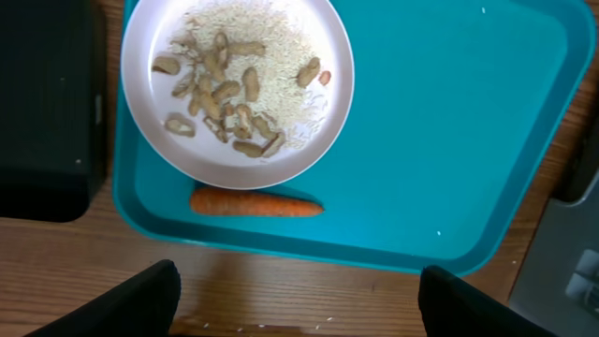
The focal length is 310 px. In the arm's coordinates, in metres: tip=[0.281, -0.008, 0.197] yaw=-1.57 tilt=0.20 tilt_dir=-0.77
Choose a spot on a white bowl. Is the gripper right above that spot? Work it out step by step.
White bowl: at (204, 158)
Spot straight below the gripper: (270, 140)
Gap right in the picture ~ -0.060 m
Gap up in the picture ~ -0.016 m
Picture right, in the arm's axes = (cos(yaw), sin(yaw)) = (cos(-1.57), sin(-1.57)) = (0.001, -1.000)
Picture up, in the arm's axes = (-sin(yaw), cos(yaw)) = (1.000, 0.001)
Move = gap right * picture right + gap up * picture up = -0.060 * (0.001, -1.000) + (-0.016) * (1.000, 0.001) = (-0.016, 0.060) m
Goal = tip + move = (0.281, -0.008) + (-0.016, 0.060) = (0.265, 0.052) m
Length of the move = sqrt((-0.016)**2 + 0.060**2) = 0.062 m
Lined up (within 0.02 m)? 0.062 >= 0.02, so no
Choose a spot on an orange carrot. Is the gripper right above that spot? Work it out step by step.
Orange carrot: at (212, 201)
Spot straight below the gripper: (270, 140)
Gap right in the picture ~ -0.053 m
Gap up in the picture ~ -0.051 m
Picture right, in the arm's axes = (cos(yaw), sin(yaw)) = (cos(-1.57), sin(-1.57)) = (0.001, -1.000)
Picture up, in the arm's axes = (-sin(yaw), cos(yaw)) = (1.000, 0.001)
Move = gap right * picture right + gap up * picture up = -0.053 * (0.001, -1.000) + (-0.051) * (1.000, 0.001) = (-0.051, 0.053) m
Goal = tip + move = (0.281, -0.008) + (-0.051, 0.053) = (0.230, 0.045) m
Length of the move = sqrt((-0.051)**2 + 0.053**2) = 0.074 m
Lined up (within 0.02 m)? 0.074 >= 0.02, so no
